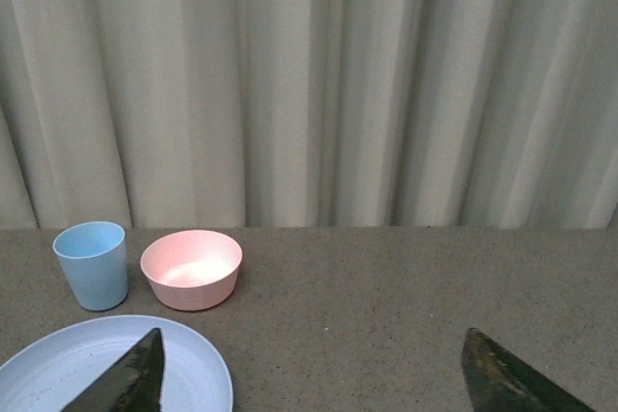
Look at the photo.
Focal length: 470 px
(1) Up-down offset from the TCP line to the plate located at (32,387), per the wrist camera?
a) down by 268 mm
b) up by 268 mm
Solution: a
(2) Could you tell me how far to the left or right the plate is from the fingers?
a) right by 223 mm
b) left by 223 mm
Solution: b
